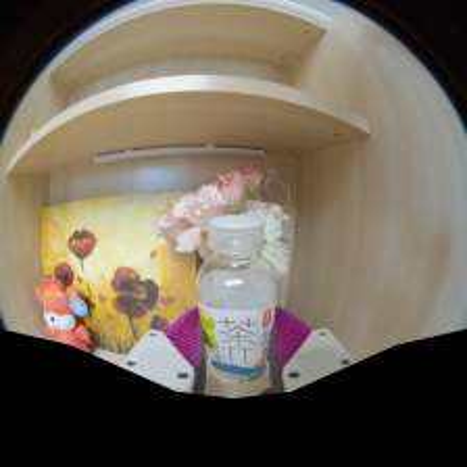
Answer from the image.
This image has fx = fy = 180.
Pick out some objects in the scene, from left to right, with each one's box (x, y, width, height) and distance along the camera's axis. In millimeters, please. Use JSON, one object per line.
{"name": "yellow flower painting", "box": [42, 192, 154, 162], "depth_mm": 335}
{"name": "pink artificial flower bouquet", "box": [154, 167, 136, 108], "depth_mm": 224}

